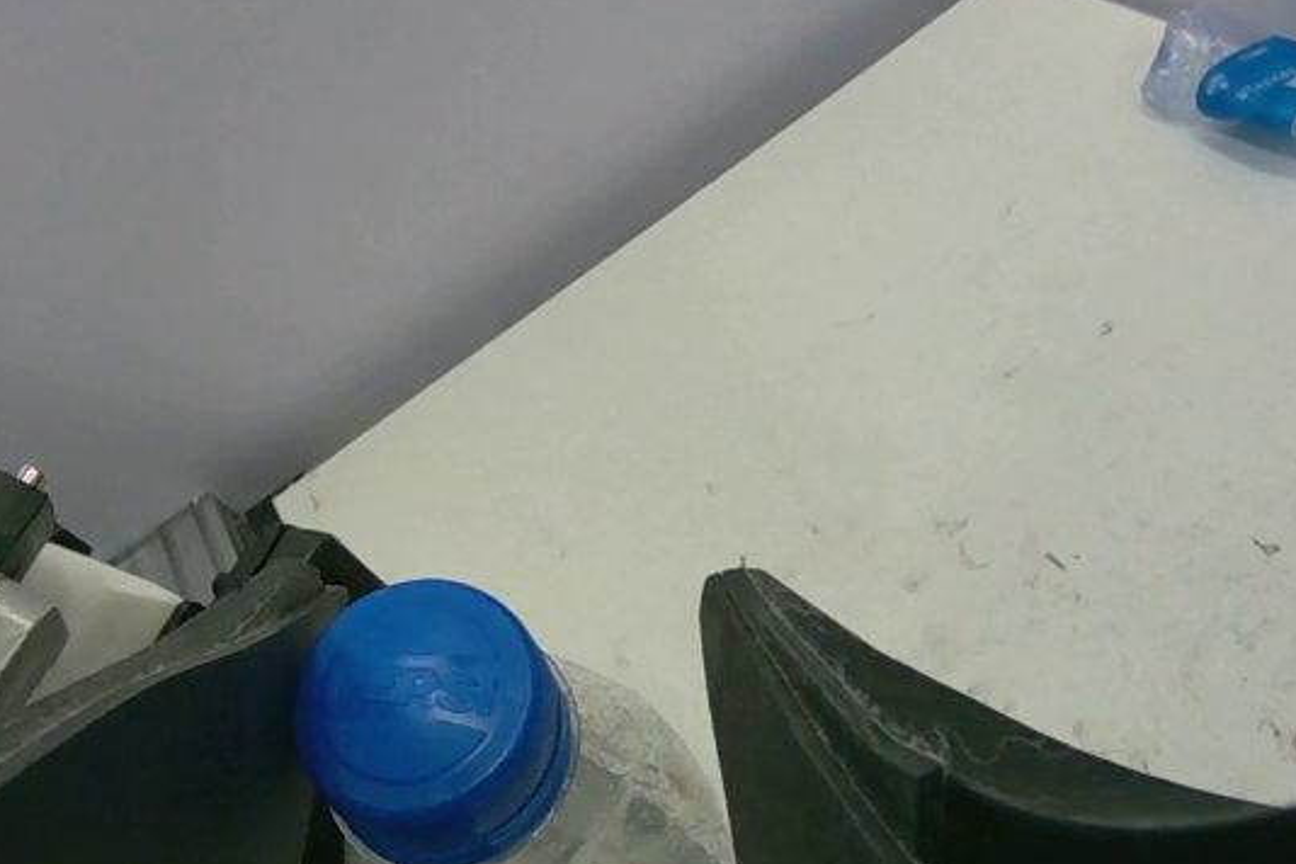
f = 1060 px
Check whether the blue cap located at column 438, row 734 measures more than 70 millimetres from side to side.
No.
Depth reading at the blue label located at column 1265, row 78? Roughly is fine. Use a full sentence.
From the lens, the blue label located at column 1265, row 78 is about 604 millimetres away.
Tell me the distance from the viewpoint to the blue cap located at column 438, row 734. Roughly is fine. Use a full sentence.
From the lens, the blue cap located at column 438, row 734 is about 111 millimetres away.
